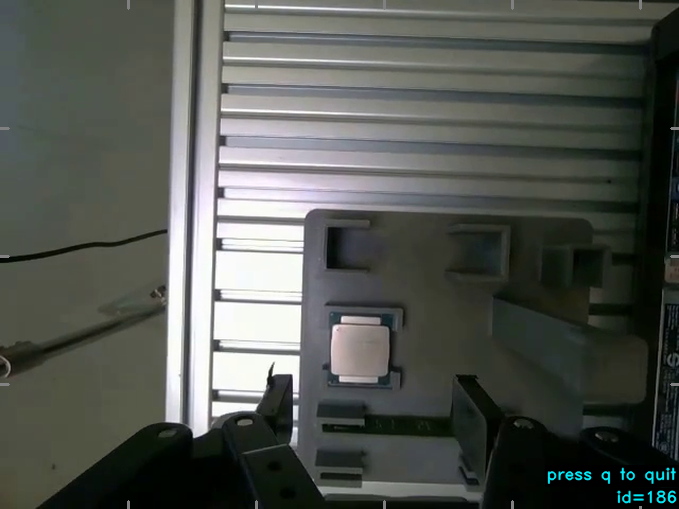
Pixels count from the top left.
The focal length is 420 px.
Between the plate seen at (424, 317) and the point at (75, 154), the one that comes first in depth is the plate seen at (424, 317).
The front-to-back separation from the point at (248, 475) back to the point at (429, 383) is 237 millimeters.
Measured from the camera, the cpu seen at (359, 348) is 304 millimeters away.
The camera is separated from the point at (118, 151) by 1176 millimeters.
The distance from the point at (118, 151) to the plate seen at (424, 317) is 1158 millimeters.
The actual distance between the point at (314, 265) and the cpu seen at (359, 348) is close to 69 millimeters.
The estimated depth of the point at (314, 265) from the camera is 316 millimeters.
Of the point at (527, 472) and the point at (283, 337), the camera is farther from the point at (283, 337).
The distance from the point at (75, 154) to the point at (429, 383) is 1251 millimeters.
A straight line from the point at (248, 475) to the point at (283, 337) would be 247 millimeters long.
